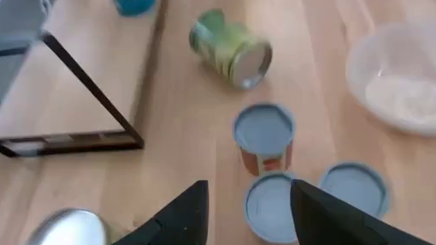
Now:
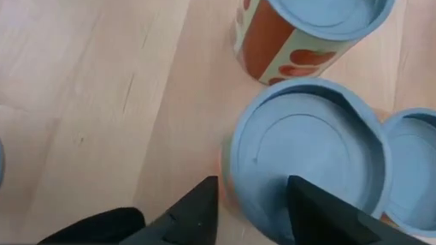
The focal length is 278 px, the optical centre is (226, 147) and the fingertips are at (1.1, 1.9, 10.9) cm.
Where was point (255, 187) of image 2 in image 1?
[261, 226]
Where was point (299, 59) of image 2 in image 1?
[268, 163]
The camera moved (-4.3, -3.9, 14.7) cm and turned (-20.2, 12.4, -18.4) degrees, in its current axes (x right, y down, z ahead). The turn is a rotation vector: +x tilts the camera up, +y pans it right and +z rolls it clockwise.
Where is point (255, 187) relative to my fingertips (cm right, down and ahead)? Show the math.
In image 1: (261, 226)
Lens distortion: small
Without the rotation = (261, 226) rotated by (20.2, -12.4, 18.4) degrees = (190, 124)
Shift in x = 190 − 255 = -65 px
Pixels from centre = 190 − 226 = -36 px
Depth = (focal length × move right − pixels from centre × move ahead) ÷ shift = (278 × (-4.3) − (-36) × 14.7) ÷ (-65) = (-1195.4 − (-529.2)) ÷ (-65) = -666.2 ÷ (-65) = 10.2 cm
Right of the camera = (x − centre x) × depth ÷ focal length = (255 − 226) × 10.2 ÷ 278 = 1.1 cm
Down from the camera = (y − centre y) × depth ÷ focal length = (187 − 147) × 10.2 ÷ 278 = 1.5 cm
From the fingertips = (right, down, depth) − fingertips = (1.1, 1.5, 10.2) − (1.1, 1.9, 10.9) = (0.0, -0.4, -0.7) cm
Is that point where the fingertips would close? yes
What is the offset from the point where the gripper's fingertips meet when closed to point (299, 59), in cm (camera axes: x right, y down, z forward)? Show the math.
In image 1: (268, 163)
Lens distortion: small
Without the rotation = (268, 163) rotated by (20.2, -12.4, 18.4) degrees = (217, 67)
Shift in x = 217 − 299 = -82 px
Pixels from centre = 217 − 226 = -9 px
Depth = (focal length × move right − pixels from centre × move ahead) ÷ shift = (278 × (-4.3) − (-9) × 14.7) ÷ (-82) = (-1195.4 − (-132.3)) ÷ (-82) = -1063.1 ÷ (-82) = 13.0 cm
Right of the camera = (x − centre x) × depth ÷ focal length = (299 − 226) × 13.0 ÷ 278 = 3.4 cm
Down from the camera = (y − centre y) × depth ÷ focal length = (59 − 147) × 13.0 ÷ 278 = -4.1 cm
From the fingertips = (right, down, depth) − fingertips = (3.4, -4.1, 13.0) − (1.1, 1.9, 10.9) = (2.3, -6.0, 2.1) cm
Is that point where the fingertips would close? no
